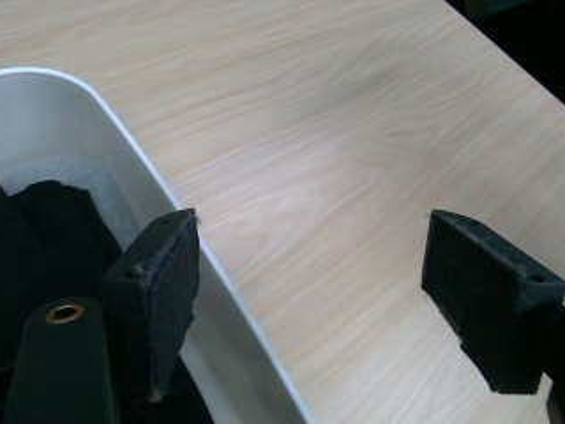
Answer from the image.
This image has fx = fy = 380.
between the spot at pixel 150,204 and the spot at pixel 412,216 which is further from camera
Answer:
The spot at pixel 412,216
What depth does the camera see the spot at pixel 226,373 at?
Answer:
0.213 meters
What is the direct line distance between the spot at pixel 27,202 and the spot at pixel 150,204?
Answer:
0.056 meters
Along the viewing direction, how far away is the spot at pixel 45,121?
Answer:
0.221 meters
